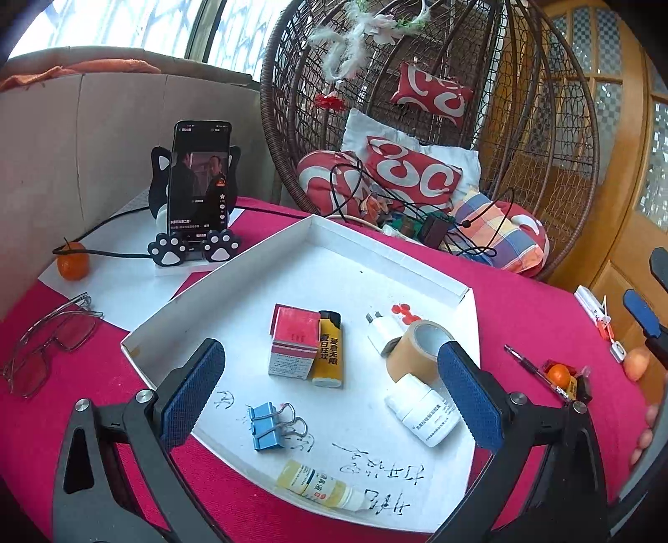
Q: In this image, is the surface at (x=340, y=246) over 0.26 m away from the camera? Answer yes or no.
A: Yes.
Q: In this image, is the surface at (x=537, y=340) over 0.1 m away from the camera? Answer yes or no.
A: Yes.
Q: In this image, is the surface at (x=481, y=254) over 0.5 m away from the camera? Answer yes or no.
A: Yes.
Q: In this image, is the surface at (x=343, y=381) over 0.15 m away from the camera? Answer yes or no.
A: Yes.
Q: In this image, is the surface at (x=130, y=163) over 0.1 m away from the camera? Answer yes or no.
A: Yes.
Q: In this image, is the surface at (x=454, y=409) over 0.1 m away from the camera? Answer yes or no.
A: Yes.
